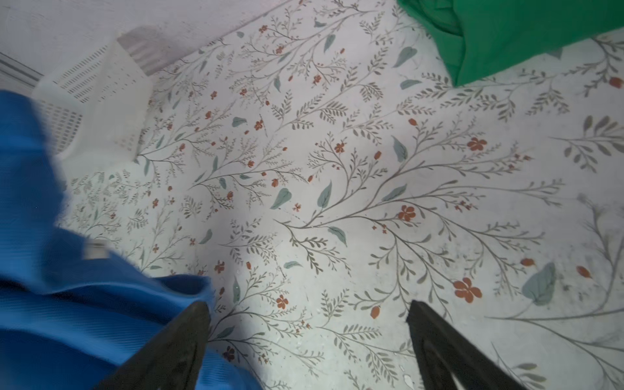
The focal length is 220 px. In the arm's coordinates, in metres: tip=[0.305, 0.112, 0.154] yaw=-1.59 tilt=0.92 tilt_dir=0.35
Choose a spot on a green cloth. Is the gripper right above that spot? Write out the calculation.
Green cloth: at (488, 34)
Where the gripper would land: (369, 294)
Offset right in the image ≈ 0.141 m
Offset up in the image ≈ 0.218 m
Image right, in the arm's axes = (cos(yaw), sin(yaw)) = (cos(-1.59), sin(-1.59)) = (-0.019, -1.000)
Image up, in the arm's axes = (-sin(yaw), cos(yaw)) = (1.000, -0.019)
Move = offset right × image right + offset up × image up = 0.141 × (-0.019, -1.000) + 0.218 × (1.000, -0.019) = (0.215, -0.145) m
Goal = tip + move = (0.305, 0.112) + (0.215, -0.145) = (0.520, -0.033) m
Length of the move = √(0.215² + (-0.145)²) = 0.259 m
Lined up (within 0.02 m)? 0.259 ≥ 0.02, so no
